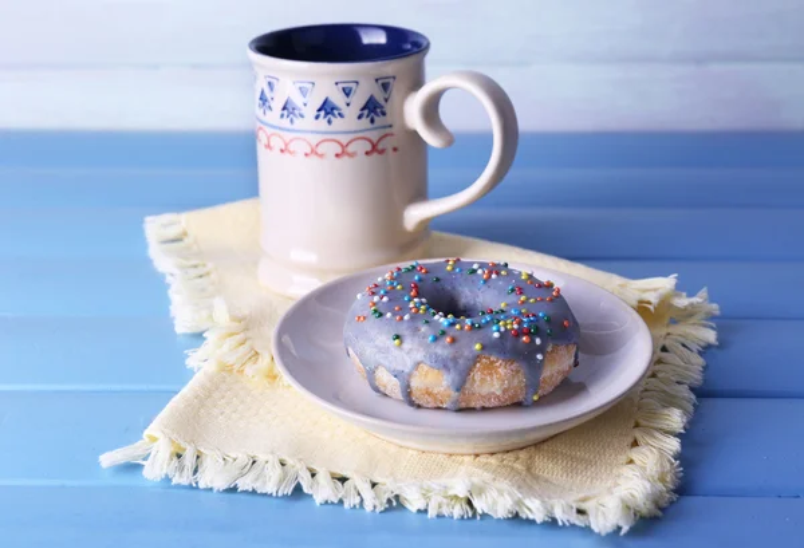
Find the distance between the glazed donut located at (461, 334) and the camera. Around 25.0 inches
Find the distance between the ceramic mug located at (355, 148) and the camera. Around 29.4 inches
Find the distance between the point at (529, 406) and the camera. Around 25.4 inches
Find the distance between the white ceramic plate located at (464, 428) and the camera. Around 24.3 inches
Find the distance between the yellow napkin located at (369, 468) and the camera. Around 24.8 inches
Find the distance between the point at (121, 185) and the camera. Around 36.9 inches
